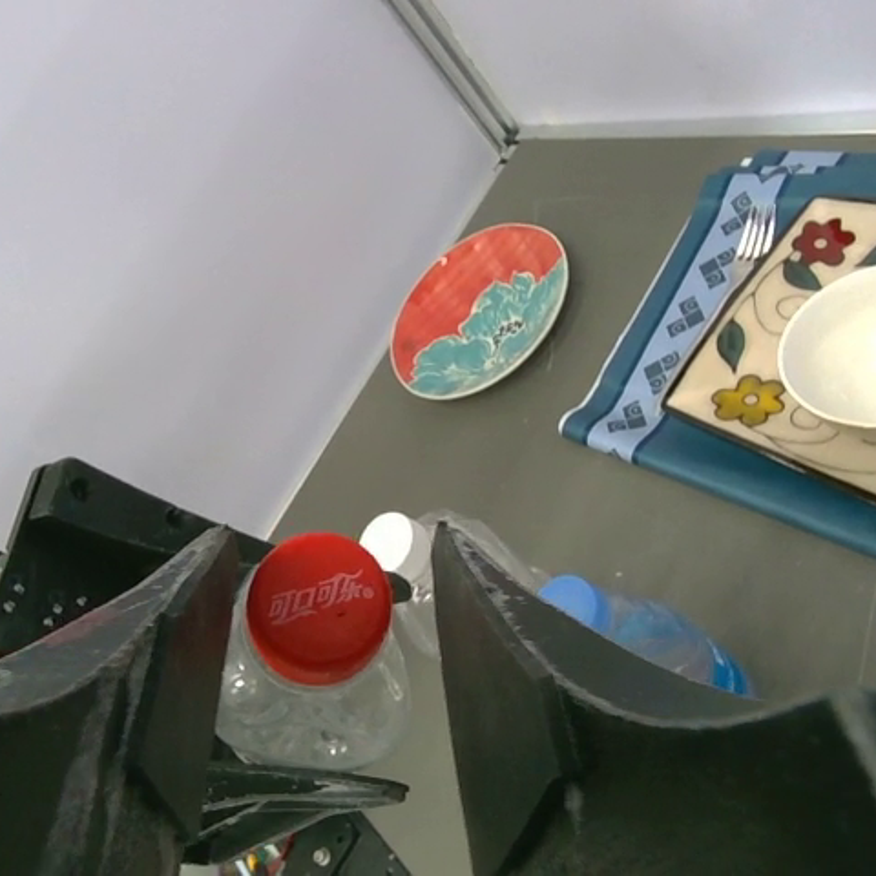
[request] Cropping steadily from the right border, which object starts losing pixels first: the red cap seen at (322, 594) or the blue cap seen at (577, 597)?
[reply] the blue cap
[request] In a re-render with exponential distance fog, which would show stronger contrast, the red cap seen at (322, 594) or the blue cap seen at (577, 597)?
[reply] the red cap
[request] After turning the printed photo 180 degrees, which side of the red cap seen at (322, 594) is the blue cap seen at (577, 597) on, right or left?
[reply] left
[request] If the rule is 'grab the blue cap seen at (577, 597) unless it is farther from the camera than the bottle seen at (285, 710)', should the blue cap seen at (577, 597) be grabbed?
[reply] no
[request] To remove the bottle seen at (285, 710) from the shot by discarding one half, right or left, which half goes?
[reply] left
